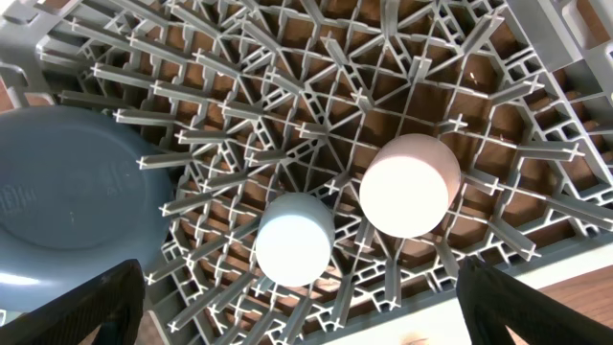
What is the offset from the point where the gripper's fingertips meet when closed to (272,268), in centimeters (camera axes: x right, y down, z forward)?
(-2.3, 3.9, 13.9)

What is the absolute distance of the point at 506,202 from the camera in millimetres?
283

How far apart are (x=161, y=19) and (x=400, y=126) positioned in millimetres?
297

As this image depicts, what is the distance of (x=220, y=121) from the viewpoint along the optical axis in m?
0.374

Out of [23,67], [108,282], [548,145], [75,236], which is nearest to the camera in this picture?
[108,282]

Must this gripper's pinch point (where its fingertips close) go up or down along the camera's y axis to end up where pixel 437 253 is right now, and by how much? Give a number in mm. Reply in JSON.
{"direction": "down", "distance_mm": 47}

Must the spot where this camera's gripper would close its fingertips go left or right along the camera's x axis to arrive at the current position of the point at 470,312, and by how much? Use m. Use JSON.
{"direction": "right", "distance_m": 0.046}

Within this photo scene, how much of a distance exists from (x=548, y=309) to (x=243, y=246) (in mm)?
322

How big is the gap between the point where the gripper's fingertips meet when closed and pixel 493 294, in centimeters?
5.1

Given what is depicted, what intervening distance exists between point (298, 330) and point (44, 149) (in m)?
0.297

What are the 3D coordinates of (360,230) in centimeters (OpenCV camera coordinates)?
(5.6, 5.8, 30.5)

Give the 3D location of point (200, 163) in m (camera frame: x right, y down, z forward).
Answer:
(-0.122, -0.009, 0.368)

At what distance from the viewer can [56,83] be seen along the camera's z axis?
0.387 meters

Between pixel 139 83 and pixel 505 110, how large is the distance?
0.389 metres

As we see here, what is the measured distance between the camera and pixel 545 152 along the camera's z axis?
0.257 m

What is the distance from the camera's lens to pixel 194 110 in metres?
0.379

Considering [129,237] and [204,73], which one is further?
[204,73]

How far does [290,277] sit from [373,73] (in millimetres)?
209

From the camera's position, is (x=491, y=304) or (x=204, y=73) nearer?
(x=491, y=304)

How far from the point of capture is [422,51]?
0.295 metres

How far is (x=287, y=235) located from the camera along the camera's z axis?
0.233 meters

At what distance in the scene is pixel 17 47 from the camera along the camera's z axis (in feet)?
1.168

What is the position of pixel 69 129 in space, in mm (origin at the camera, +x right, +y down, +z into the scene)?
(-230, -40, 302)

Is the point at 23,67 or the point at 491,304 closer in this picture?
the point at 491,304

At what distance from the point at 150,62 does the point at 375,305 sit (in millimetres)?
390

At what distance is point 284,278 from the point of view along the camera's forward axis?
233mm

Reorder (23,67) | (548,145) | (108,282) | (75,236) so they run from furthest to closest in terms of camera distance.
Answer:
1. (23,67)
2. (75,236)
3. (548,145)
4. (108,282)
